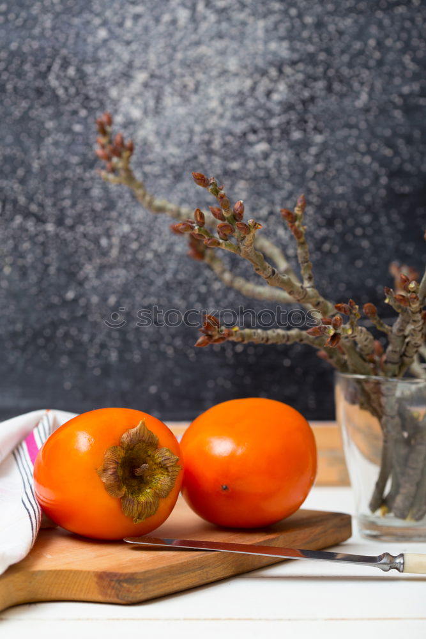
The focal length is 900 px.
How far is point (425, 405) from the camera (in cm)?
53.8
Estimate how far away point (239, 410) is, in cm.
52.1
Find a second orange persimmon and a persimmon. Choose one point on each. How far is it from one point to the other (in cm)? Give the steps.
Second orange persimmon: at (248, 462), depth ≈ 49.7 cm
Persimmon: at (109, 473), depth ≈ 46.5 cm
Difference across the image ≈ 7.3 cm
Depth difference = 49.7 - 46.5 = 3.2 cm
Straight-line distance = sqrt(difference across the image^2 + depth difference^2) = sqrt(7.3^2 + 3.2^2) = 8.0 cm
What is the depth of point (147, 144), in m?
0.722
